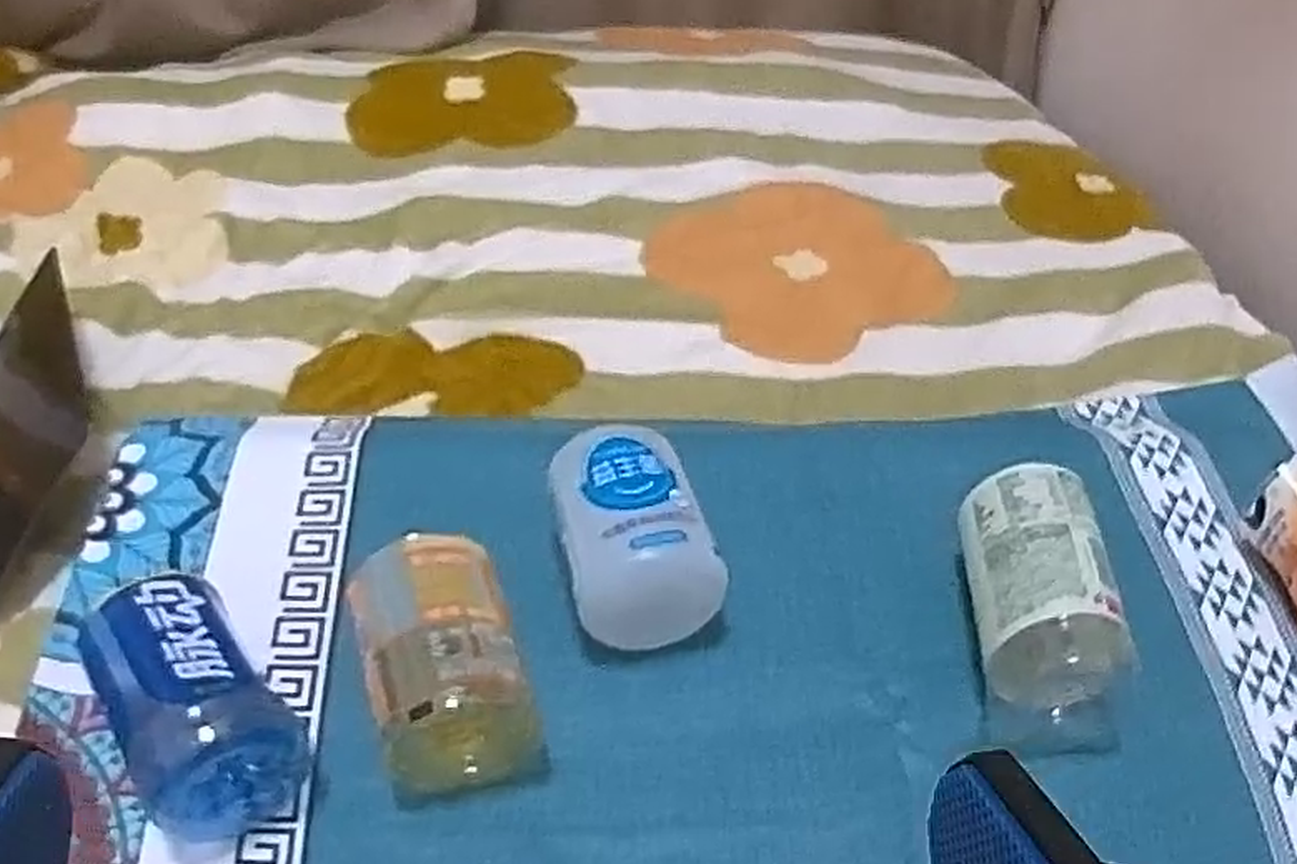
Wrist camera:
Operator: Were the blue cup near column 192, row 705 exchanged with an item placed at the very middle of the picture, in which direction, right or left, would the item be carried?
Robot: left
Operator: If you were aiming the camera, would you swing it right or left to put the blue cup near column 192, row 705 dead centre?
Robot: left
Operator: With pixel rows counted downward from the top edge, which has the larger row number, the white-blue cup near column 631, row 541 or the blue cup near column 192, row 705?
Robot: the blue cup
Operator: Turn the image a quarter turn counterclockwise. Which of the blue cup near column 192, row 705 or the white-blue cup near column 631, row 541 would then be further right?
Robot: the blue cup
